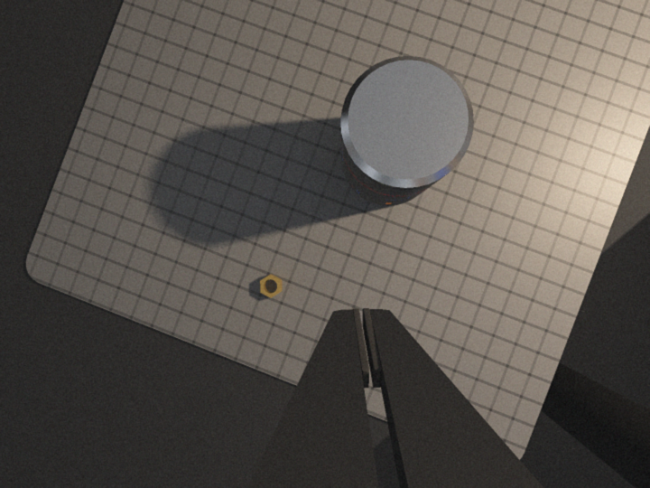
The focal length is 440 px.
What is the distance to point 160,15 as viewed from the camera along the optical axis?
0.363 m

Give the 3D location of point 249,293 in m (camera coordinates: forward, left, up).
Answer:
(0.357, 0.061, -0.040)

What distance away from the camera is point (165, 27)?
14.29 inches

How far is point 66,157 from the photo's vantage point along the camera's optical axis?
14.37 inches

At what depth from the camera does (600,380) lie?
99.1 centimetres

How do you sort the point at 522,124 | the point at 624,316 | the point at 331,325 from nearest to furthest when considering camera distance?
the point at 331,325 → the point at 522,124 → the point at 624,316

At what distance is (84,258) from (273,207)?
0.162 meters

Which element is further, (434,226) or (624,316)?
(624,316)

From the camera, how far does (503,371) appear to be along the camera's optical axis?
1.141 feet

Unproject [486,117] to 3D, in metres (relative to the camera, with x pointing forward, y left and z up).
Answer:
(0.351, -0.128, 0.100)

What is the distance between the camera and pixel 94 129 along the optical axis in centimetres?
36.4

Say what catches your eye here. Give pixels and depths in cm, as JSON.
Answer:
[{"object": "can", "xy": [403, 128], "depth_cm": 24.4}, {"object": "nut", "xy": [265, 290], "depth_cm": 35.1}]

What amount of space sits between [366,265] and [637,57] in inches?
10.49

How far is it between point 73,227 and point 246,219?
144 mm

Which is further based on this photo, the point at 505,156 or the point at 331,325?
the point at 505,156

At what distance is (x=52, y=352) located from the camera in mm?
366

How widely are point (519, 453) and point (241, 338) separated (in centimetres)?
23.6

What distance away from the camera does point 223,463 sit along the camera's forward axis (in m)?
0.359
